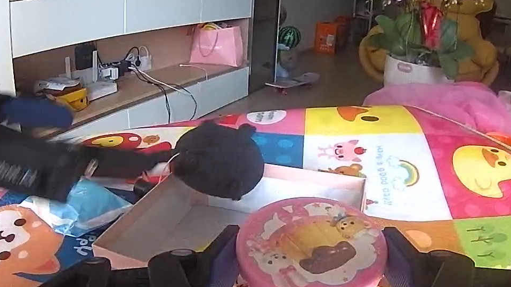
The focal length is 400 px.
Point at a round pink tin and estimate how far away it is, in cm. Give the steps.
Pixel: (308, 255)
Endpoints: (241, 274), (386, 262)
Apparent size = √((386 - 241)² + (274 - 262)²) = 145 px
Actual size ≈ 4.3 cm
Distance = focal length · actual size / apparent size = 400 · 4.3 / 145 = 11.9 cm
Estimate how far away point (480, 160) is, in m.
0.586
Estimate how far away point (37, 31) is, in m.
1.132
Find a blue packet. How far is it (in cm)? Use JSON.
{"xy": [90, 199], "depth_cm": 36.3}
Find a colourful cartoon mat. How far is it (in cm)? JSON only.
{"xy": [468, 164], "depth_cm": 57.7}
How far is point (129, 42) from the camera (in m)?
1.962
